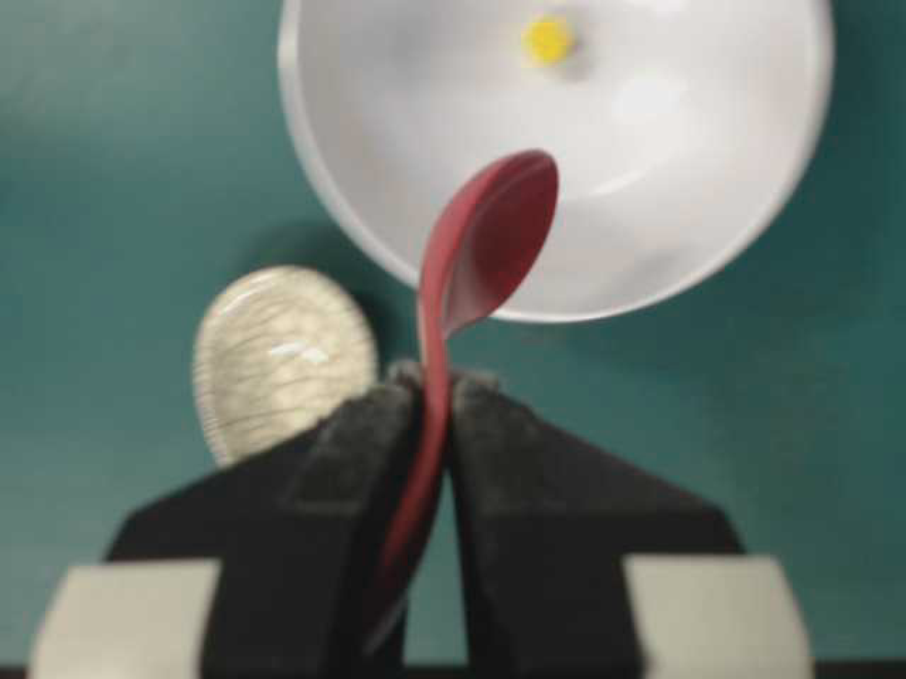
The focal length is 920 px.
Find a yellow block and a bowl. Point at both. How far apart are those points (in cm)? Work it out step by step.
Yellow block: at (547, 38), depth ≈ 30.2 cm
Bowl: at (354, 170), depth ≈ 28.5 cm
Gap across the image ≈ 7.7 cm
Depth gap = 30.2 - 28.5 = 1.7 cm
Distance = √(gap across the image² + depth gap²) = √(7.7² + 1.7²) = 7.9 cm
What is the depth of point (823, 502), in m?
0.331
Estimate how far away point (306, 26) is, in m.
0.273
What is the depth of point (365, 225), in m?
0.275
